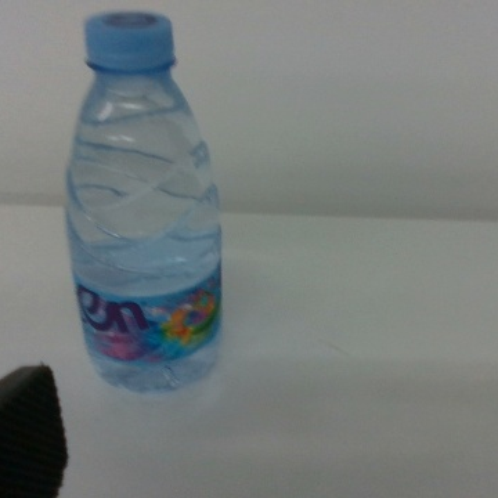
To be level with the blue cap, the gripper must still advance 128 mm.
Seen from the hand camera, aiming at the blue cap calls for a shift up.
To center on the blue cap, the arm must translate left.
